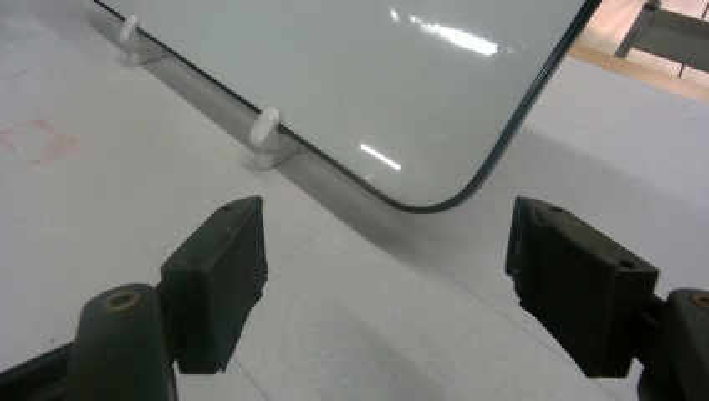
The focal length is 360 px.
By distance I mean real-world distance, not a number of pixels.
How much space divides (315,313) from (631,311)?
115 mm

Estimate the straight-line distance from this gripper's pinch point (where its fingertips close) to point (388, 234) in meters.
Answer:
0.078

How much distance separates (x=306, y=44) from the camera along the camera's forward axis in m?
0.194

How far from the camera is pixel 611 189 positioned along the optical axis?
0.226 meters

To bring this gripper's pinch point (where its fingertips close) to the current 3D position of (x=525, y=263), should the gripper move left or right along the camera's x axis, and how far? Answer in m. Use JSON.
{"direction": "right", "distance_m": 0.035}

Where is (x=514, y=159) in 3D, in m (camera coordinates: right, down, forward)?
(0.106, -0.027, 0.240)

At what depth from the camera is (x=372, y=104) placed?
17.5 cm

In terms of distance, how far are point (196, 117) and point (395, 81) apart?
5.83 inches

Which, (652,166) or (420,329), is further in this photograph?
(652,166)

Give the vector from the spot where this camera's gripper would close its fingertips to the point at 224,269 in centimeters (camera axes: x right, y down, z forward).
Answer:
(-3.5, 0.8, -3.9)

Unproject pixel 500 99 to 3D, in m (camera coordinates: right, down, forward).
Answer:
(0.060, -0.041, 0.148)

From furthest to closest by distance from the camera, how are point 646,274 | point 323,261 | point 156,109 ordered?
1. point 156,109
2. point 323,261
3. point 646,274

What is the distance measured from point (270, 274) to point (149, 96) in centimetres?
18.1

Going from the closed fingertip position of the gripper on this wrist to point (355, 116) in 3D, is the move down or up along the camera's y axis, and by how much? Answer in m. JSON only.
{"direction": "up", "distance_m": 0.048}

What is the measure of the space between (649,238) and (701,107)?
0.190 metres

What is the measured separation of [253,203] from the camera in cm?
9.6

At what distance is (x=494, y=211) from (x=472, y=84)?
82mm

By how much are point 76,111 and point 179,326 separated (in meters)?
0.248

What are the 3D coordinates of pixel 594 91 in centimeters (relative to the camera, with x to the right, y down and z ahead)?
(20.8, -9.4, 31.1)

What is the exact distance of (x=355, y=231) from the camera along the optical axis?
0.621ft

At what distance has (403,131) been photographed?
0.548ft

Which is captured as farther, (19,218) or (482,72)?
(19,218)

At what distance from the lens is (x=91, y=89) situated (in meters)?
0.261

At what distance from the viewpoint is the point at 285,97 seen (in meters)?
0.199

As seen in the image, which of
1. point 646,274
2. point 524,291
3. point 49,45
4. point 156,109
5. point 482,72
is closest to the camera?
point 646,274

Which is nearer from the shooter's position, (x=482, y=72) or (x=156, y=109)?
(x=482, y=72)

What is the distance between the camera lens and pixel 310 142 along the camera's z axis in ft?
0.625
